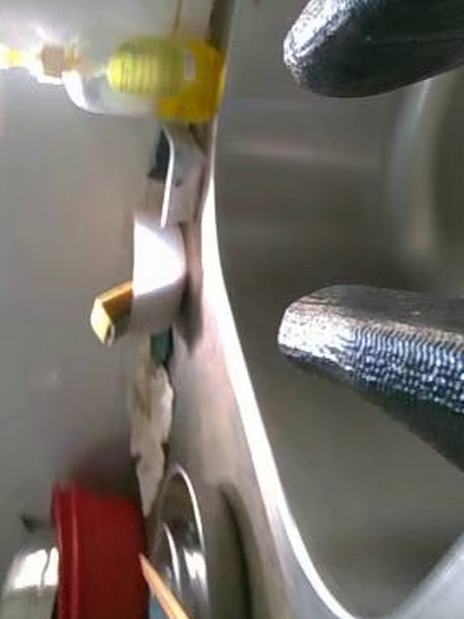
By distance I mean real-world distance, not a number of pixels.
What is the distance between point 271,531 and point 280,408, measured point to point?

78 mm

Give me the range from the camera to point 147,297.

627 mm

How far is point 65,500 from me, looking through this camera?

855 mm

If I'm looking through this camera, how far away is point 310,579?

350 mm

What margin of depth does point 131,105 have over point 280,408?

106 mm

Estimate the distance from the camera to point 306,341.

88 mm

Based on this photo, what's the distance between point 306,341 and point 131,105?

505 mm

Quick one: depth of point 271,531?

408 mm

